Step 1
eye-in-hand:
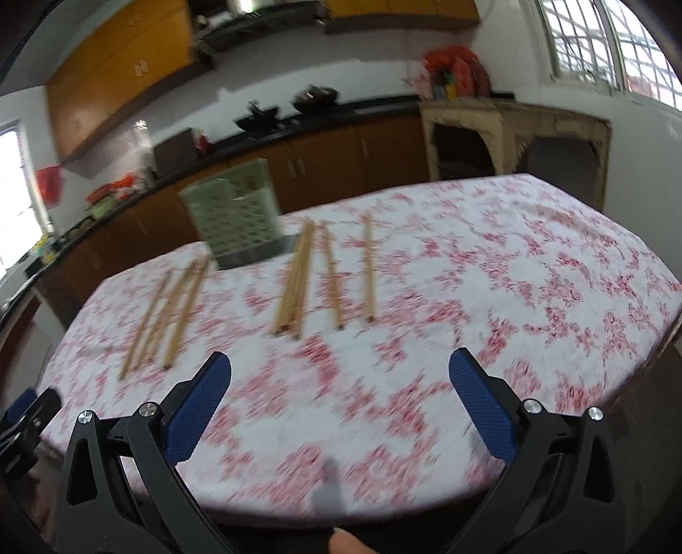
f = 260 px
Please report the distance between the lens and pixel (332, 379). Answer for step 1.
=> 208 millimeters.
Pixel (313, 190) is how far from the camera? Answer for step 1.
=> 1511 millimeters.
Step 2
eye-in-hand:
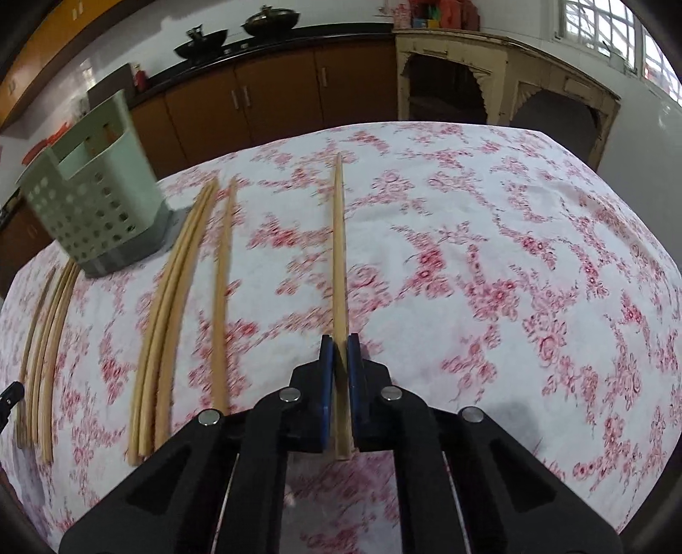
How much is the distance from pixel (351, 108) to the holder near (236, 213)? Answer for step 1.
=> 1805 millimeters.
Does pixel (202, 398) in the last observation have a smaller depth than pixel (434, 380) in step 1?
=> Yes.
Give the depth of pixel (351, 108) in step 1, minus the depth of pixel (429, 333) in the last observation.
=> 1569 millimeters.
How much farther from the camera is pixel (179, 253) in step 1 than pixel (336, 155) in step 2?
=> 257 millimeters.
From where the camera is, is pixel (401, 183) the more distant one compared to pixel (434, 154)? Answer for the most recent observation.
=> No.
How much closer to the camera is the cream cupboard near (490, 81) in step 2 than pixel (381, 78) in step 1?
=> 1098 millimeters.
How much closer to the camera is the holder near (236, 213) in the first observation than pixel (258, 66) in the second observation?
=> 524 millimeters.
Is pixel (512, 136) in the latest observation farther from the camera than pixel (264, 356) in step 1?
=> Yes.
